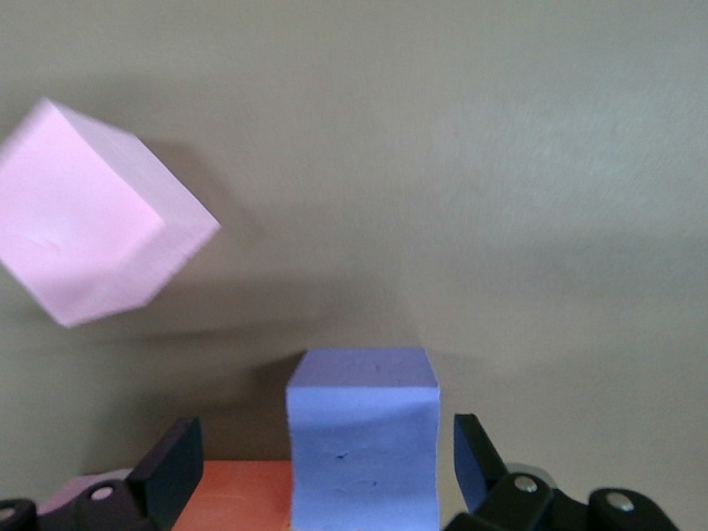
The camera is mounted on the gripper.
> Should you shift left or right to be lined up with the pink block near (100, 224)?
left
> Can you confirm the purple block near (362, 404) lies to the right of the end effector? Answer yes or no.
yes
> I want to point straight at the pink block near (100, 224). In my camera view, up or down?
up
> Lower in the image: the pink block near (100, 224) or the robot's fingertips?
the robot's fingertips
